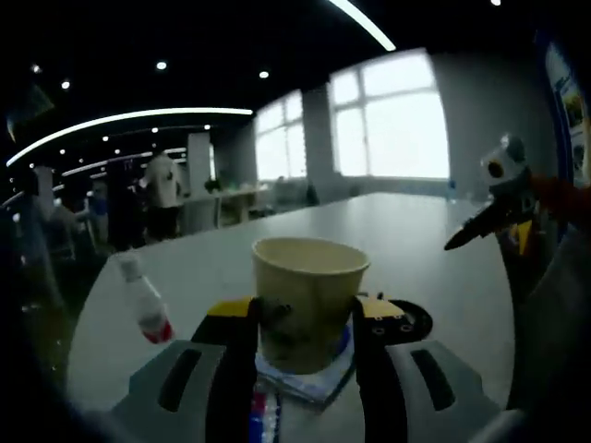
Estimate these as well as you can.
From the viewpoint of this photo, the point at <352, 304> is 97mm away.
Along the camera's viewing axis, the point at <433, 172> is 1909mm out.
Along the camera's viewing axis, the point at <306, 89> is 3006mm out.
